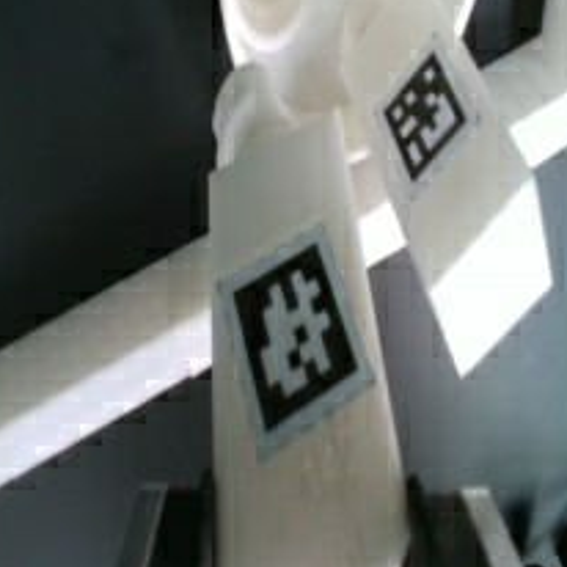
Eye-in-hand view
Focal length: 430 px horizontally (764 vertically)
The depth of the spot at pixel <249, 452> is 80 mm.
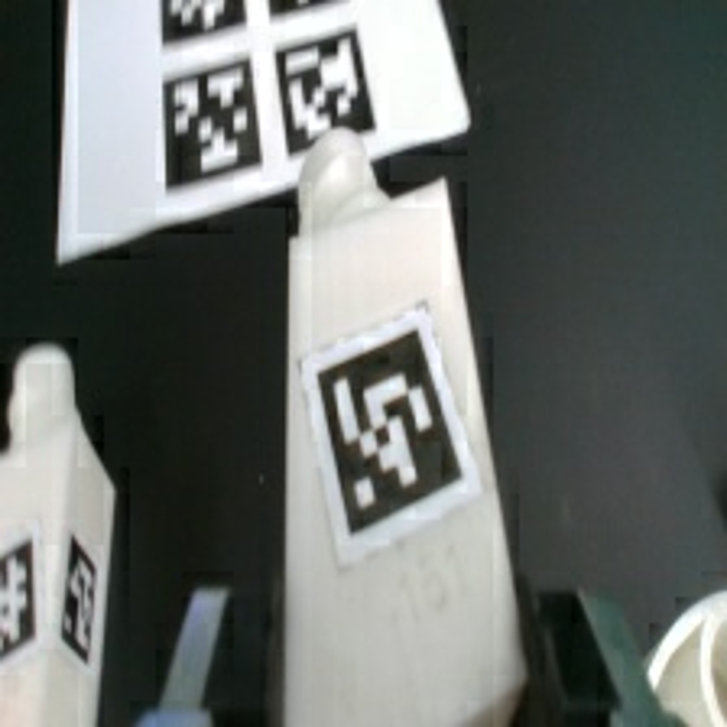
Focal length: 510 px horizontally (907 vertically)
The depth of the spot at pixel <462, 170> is 266 mm.
